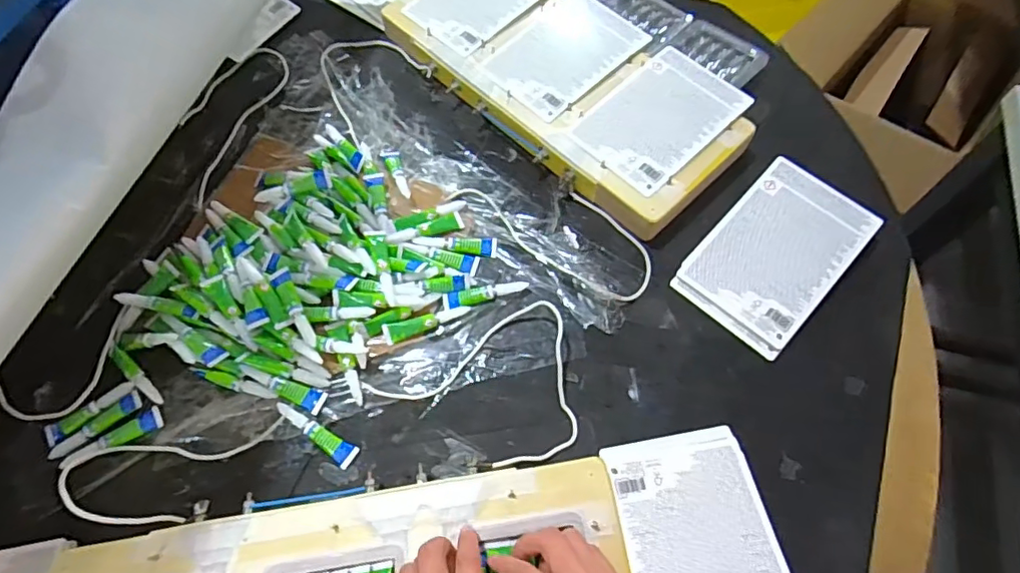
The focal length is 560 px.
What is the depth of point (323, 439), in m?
0.484
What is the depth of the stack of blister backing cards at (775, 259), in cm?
54.1
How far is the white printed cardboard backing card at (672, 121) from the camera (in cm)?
58.7
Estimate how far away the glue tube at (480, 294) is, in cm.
54.4
